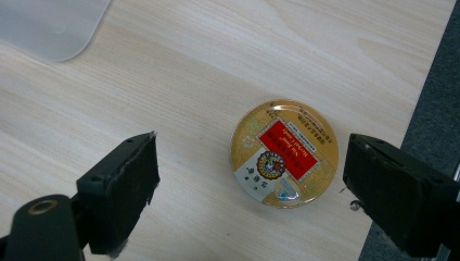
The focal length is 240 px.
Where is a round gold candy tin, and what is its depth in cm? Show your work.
Location: (284, 149)
Edge pixels: (284, 100), (284, 207)
Apparent span = 207 - 100 = 107 px
Actual span ≈ 6.8 cm
Distance = focal length * actual span / apparent span = 240 * 6.8 / 107 = 15.3 cm
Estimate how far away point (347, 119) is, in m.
0.176
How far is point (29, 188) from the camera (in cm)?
17.3
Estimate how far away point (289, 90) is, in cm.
17.8
